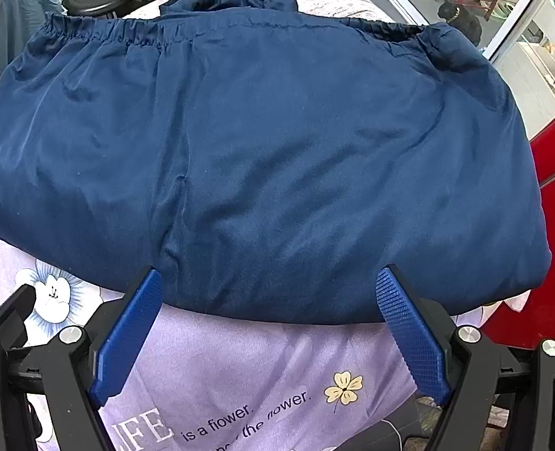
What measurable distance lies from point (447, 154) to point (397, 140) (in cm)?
3.8

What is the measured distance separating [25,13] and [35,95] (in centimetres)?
73.2

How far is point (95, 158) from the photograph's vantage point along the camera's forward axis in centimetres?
20.2

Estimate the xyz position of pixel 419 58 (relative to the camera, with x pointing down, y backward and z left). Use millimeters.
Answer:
(-148, -244, -132)

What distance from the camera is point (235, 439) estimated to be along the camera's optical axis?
0.915ft

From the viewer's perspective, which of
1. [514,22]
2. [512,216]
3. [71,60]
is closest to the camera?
[512,216]

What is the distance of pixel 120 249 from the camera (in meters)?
0.20

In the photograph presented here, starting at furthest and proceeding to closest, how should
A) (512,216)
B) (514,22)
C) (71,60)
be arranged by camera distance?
1. (514,22)
2. (71,60)
3. (512,216)

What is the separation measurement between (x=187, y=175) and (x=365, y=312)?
0.469 feet

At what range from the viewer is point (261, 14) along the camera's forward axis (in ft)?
0.74

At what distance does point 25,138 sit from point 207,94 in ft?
0.58

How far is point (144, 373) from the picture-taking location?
0.29m

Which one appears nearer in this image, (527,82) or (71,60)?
(71,60)

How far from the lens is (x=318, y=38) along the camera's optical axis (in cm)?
22.1

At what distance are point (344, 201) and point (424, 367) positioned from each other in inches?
4.94

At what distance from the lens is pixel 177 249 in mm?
197

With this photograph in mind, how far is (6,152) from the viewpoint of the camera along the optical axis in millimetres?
209

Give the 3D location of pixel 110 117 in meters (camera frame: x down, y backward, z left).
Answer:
(-0.080, -0.216, 0.130)

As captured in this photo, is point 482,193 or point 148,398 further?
point 148,398

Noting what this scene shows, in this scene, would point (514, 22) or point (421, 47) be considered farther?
point (514, 22)

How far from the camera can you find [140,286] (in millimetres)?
101

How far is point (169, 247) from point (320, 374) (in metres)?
0.20

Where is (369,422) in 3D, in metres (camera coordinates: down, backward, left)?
(0.220, -0.295, -0.100)
